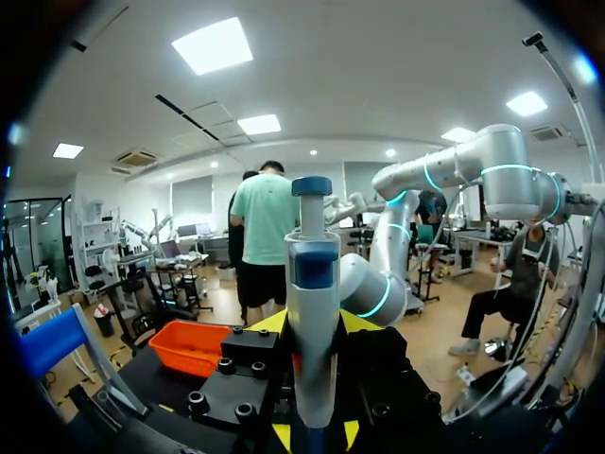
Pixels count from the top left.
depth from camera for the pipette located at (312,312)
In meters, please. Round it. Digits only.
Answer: 0.08
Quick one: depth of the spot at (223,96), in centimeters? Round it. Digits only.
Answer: 177
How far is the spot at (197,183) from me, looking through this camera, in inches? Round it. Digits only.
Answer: 199
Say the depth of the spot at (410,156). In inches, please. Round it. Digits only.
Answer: 174
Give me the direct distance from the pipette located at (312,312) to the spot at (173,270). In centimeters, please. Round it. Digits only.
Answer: 200
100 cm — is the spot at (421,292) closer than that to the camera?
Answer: No.
